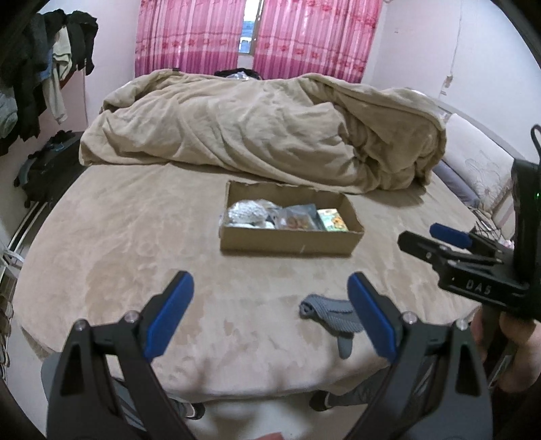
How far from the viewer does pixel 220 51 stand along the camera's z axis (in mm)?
1872

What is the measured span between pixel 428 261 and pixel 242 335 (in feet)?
0.803

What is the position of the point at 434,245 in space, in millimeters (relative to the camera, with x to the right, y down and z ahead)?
(131, 21, 125)

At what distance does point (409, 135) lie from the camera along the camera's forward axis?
1.396 feet

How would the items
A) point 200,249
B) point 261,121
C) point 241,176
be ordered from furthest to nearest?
point 241,176 → point 261,121 → point 200,249

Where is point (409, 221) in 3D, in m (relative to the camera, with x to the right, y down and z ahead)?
(0.437, 0.008, 0.538)

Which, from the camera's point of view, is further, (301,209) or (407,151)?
(407,151)

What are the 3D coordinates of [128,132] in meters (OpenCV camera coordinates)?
(-0.397, -0.246, 0.453)

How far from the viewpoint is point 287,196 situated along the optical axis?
0.427m

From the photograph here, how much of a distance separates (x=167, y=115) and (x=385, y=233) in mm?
647

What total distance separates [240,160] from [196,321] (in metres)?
0.384

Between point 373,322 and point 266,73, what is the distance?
111.41 inches

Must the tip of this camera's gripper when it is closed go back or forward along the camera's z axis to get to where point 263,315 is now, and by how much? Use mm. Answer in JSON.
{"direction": "forward", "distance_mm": 152}

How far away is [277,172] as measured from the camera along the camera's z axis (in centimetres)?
51.8

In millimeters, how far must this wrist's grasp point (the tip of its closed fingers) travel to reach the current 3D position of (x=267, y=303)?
190

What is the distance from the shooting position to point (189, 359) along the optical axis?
217 millimetres

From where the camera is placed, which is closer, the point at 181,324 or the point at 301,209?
the point at 181,324

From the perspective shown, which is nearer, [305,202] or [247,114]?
[305,202]

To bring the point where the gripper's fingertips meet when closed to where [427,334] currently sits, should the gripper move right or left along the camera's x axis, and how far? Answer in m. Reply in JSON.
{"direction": "right", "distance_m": 0.064}

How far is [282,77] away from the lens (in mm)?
2228

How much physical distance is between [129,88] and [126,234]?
1.630 feet

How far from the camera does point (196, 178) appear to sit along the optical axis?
498 mm

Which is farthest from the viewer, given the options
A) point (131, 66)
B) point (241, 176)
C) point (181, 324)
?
point (131, 66)

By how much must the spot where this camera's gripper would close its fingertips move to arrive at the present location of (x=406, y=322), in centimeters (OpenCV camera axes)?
(5.9, 0.9, -6.5)

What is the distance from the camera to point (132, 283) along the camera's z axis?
269 millimetres

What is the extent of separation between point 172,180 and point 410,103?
63.3 centimetres

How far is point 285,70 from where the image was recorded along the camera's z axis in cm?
216.5
